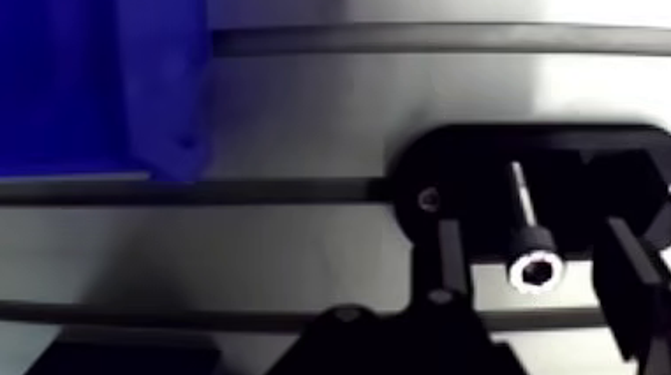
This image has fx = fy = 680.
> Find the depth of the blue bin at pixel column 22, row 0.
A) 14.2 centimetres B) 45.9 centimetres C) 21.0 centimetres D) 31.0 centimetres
C
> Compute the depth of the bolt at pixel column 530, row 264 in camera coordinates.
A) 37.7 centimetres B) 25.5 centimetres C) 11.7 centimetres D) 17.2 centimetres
D
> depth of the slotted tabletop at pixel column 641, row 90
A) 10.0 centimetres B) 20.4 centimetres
B
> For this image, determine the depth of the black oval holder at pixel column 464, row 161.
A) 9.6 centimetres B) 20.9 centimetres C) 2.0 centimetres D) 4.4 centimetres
B
